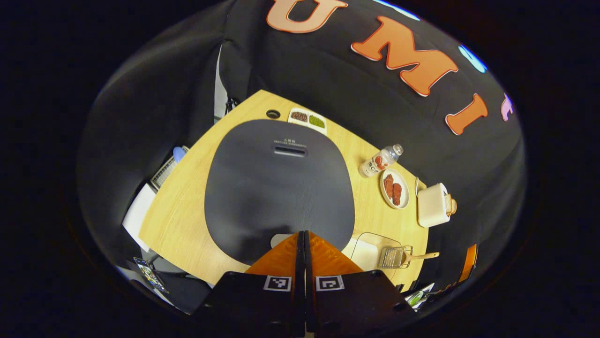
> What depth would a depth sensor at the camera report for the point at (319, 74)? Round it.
Roughly 48 cm.
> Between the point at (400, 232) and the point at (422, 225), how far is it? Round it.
Roughly 21 cm.
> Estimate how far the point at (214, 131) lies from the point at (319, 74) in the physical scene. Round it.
Roughly 46 cm.
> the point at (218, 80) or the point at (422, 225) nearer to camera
The point at (422, 225).
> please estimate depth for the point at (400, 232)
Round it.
Roughly 47 cm.
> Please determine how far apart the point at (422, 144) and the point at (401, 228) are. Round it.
Roughly 43 cm.
